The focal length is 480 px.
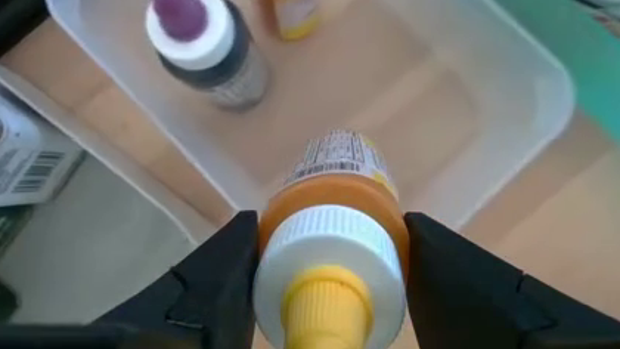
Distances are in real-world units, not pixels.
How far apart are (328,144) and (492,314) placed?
6.9 cm

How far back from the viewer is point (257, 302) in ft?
0.280

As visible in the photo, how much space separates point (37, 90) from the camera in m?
0.238

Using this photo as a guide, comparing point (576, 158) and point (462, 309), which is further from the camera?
point (576, 158)

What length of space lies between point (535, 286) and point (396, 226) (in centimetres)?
2.9

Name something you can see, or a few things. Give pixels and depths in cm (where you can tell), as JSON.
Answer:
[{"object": "purple-capped bottle", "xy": [200, 43], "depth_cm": 15.0}, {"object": "white collar", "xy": [279, 261], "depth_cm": 8.3}, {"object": "small orange bottle", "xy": [328, 198]}]

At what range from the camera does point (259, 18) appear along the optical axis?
0.246 meters

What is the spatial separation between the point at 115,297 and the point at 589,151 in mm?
252

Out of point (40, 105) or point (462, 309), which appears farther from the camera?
point (40, 105)

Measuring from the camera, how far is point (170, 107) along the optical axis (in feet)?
0.809

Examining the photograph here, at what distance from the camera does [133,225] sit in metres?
0.244

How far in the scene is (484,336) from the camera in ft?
0.231

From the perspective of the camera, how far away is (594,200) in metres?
0.245

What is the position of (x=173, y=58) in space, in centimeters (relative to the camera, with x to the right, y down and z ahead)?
(-4.4, -3.8, 15.1)

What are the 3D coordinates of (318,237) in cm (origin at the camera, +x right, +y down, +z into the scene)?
(0.1, 1.0, 8.1)

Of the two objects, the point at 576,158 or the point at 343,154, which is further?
the point at 576,158

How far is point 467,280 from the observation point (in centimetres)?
7.6

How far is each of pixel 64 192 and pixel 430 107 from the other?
195 mm
